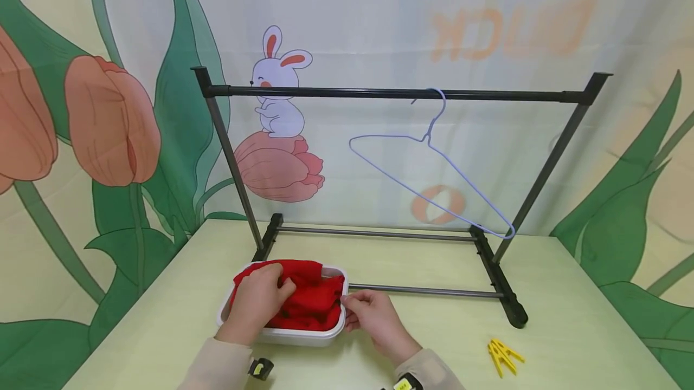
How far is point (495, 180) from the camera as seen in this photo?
0.70m

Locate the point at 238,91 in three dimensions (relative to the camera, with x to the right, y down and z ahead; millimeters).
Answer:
(-182, -195, 470)

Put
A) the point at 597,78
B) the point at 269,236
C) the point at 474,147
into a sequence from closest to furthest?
the point at 597,78
the point at 474,147
the point at 269,236

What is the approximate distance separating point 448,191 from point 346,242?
1.004 ft

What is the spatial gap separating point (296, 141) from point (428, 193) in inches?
14.21

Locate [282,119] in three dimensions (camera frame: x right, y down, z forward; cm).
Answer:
(-14.8, -19.4, 63.8)

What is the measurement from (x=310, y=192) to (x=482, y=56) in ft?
1.68

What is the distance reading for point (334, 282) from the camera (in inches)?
20.70

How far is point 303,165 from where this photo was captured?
708 millimetres

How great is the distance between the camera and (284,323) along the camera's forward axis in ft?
1.53

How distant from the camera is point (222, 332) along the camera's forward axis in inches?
16.12

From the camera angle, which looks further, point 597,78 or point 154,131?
point 154,131

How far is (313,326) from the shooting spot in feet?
1.54

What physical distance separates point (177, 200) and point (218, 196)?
0.575ft

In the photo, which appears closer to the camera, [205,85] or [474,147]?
[205,85]

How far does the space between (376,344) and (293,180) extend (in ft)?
1.54

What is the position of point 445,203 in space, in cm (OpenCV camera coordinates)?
(25.8, 2.4, 73.4)

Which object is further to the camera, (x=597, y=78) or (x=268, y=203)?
(x=268, y=203)

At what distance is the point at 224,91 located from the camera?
1.499ft

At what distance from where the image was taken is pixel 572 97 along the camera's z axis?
1.385ft

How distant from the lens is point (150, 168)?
632mm

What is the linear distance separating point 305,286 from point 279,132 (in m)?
0.39

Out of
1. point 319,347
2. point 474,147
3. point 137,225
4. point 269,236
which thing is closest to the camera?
point 319,347
